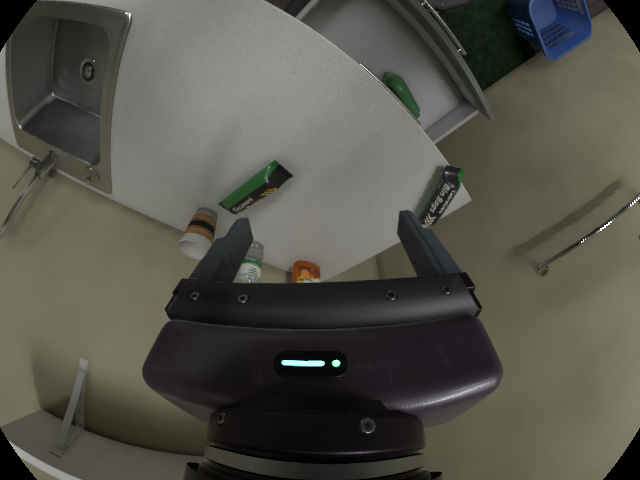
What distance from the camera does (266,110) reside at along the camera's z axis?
323 mm

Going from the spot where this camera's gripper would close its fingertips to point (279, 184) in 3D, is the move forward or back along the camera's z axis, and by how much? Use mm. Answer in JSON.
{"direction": "forward", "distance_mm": 252}

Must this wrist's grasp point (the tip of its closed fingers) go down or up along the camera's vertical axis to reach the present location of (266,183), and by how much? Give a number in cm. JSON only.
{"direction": "up", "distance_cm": 9.3}

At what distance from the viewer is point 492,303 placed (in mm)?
644

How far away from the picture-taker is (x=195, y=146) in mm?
368

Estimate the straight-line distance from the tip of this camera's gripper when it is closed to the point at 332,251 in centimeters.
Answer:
52.9

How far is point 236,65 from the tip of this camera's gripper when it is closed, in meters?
0.299

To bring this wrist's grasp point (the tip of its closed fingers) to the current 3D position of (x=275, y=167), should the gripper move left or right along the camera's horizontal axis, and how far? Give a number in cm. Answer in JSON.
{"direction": "left", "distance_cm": 8.6}

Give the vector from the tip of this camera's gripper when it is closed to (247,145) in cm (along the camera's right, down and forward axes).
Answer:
(-13.9, -16.6, 21.6)

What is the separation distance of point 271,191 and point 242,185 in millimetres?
68

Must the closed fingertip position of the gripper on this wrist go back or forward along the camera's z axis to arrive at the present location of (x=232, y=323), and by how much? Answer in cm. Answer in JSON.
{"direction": "back", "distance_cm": 9.9}

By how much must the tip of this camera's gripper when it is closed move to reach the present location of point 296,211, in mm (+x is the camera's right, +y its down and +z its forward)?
(-60, -58, 373)

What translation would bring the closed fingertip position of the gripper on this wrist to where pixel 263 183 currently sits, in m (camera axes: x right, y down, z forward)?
(-0.107, -0.094, 0.233)

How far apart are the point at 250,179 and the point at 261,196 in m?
0.041

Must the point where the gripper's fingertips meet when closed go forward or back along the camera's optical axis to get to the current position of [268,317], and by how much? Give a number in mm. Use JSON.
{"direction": "back", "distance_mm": 98}

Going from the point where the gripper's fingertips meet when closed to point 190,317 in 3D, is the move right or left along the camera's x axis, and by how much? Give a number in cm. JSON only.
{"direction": "left", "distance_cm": 4.7}

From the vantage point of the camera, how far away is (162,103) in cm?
27.9

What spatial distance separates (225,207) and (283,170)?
0.589 ft

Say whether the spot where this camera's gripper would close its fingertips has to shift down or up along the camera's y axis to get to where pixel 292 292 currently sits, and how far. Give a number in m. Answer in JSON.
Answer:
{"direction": "down", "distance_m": 0.029}

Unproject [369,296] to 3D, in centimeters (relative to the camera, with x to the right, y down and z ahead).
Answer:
(1.6, 1.8, 7.0)
